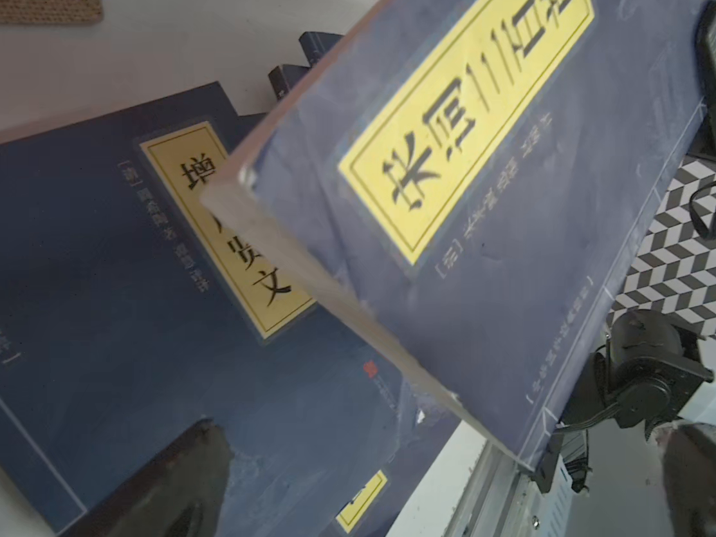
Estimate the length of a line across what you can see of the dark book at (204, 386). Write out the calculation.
Real span ~ 18.6 cm
Edges: (6, 141), (320, 530)
Span in the image = sqrt((320 - 6)**2 + (530 - 141)**2) = 500 px
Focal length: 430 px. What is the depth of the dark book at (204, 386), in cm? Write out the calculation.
Depth = focal length * real span / span in the image = 430 * 18.6 / 500 = 16.0 cm
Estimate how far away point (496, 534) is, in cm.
34.0
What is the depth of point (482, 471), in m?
0.36
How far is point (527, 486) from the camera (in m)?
0.39
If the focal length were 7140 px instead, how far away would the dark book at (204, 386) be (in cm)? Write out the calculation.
Depth = focal length * real span / span in the image = 7140 * 18.6 / 500 = 265.6 cm
